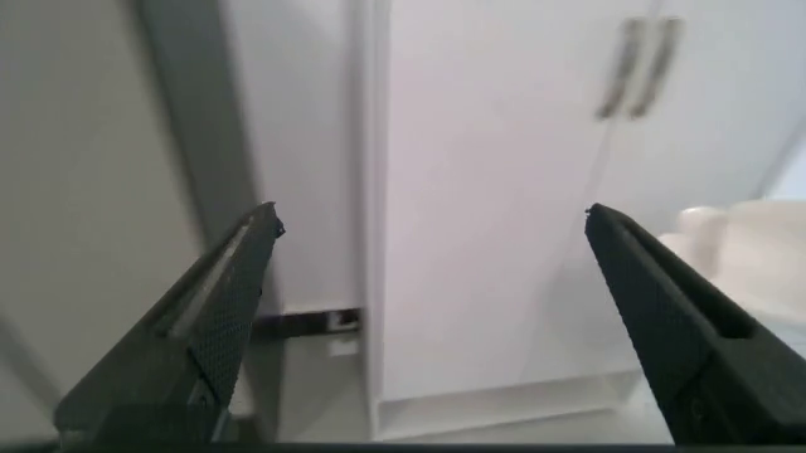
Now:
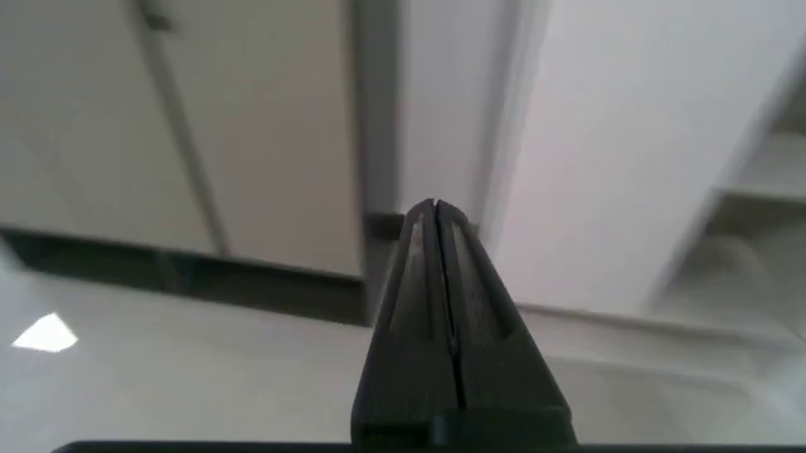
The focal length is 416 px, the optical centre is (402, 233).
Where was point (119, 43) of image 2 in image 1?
out of view
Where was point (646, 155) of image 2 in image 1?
[483, 223]
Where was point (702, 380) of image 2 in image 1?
[567, 370]
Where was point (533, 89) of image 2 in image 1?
[383, 191]
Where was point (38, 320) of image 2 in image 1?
out of view
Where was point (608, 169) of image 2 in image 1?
[457, 237]
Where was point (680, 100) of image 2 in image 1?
[497, 182]
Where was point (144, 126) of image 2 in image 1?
out of view
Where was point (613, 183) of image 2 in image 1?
[464, 247]
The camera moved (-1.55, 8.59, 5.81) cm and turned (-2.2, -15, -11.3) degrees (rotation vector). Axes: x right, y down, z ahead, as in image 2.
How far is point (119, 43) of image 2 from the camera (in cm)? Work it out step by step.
Match in image 1: out of view, so can't triangulate
Depth by eye ~ 48.5 cm
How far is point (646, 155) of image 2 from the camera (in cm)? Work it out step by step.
Match in image 1: (483, 223)
Lens distortion: small
With the camera's turn undone = (483, 223) rotated by (2.2, 15, 11.3) degrees = (607, 234)
Parallax in y = 234 - 155 = 79 px
Pixels from centre = 234 - 233 = 1 px
Depth = (focal length * move down - pixels from centre * move ahead) / parallax = (416 * 8.59 - 1 * 5.81) / 79 = (3573.44 - 5.81) / 79 = 3567.63 / 79 = 45.2 cm
